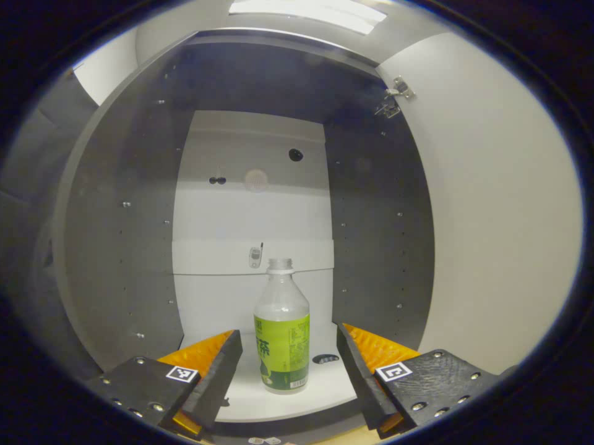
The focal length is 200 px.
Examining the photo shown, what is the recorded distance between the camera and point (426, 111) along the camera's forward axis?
0.196 meters

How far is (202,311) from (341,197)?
0.417 meters

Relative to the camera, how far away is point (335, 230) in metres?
0.460

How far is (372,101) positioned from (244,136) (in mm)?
304

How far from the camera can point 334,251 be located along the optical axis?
0.461m

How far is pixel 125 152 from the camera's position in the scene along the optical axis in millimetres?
127

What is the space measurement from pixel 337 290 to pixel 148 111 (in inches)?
20.18

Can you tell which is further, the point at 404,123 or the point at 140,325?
the point at 404,123

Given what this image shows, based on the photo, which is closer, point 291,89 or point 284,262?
point 284,262

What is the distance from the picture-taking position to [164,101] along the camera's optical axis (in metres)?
0.179

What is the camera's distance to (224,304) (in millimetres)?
356

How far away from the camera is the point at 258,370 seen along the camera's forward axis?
0.787 ft

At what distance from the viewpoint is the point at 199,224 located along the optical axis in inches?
14.11

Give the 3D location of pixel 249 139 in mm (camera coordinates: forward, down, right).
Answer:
(423, -224, -111)

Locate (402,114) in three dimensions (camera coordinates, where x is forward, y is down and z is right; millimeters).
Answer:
(243, -200, 176)

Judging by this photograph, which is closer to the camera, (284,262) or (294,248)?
(284,262)

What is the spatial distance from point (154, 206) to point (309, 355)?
0.396 metres

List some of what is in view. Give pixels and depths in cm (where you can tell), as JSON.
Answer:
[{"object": "cabinet door", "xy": [498, 223]}, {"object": "white shelf", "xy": [315, 395]}, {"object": "bottle", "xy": [282, 337], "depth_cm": 17.4}]
